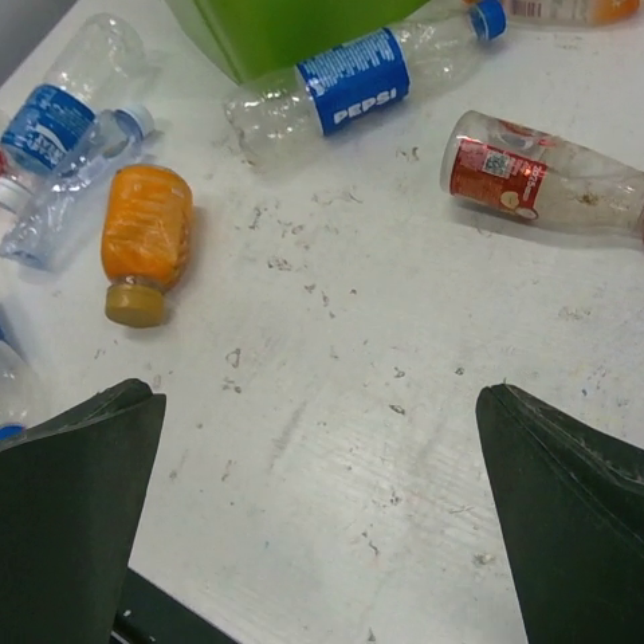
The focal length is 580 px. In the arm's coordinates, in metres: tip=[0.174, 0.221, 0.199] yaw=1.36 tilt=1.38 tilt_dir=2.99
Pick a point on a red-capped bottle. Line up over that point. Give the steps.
Red-capped bottle: at (566, 177)
Spot straight below the gripper: (423, 525)
Offset right in the picture ≈ 0.106 m
Offset up in the picture ≈ 0.187 m
Picture right, in the arm's axes = (cos(yaw), sin(yaw)) = (cos(1.36), sin(1.36)) = (0.209, 0.978)
Picture up, in the arm's axes = (-sin(yaw), cos(yaw)) = (-0.978, 0.209)
Move = offset right × picture right + offset up × picture up = 0.106 × (0.209, 0.978) + 0.187 × (-0.978, 0.209) = (-0.161, 0.143) m
Target = tip + move = (0.174, 0.221) + (-0.161, 0.143) = (0.013, 0.364) m
Length of the move = √((-0.161)² + 0.143²) = 0.215 m
Lined up before moving (within 0.02 m)? 0.215 ≥ 0.02, so no
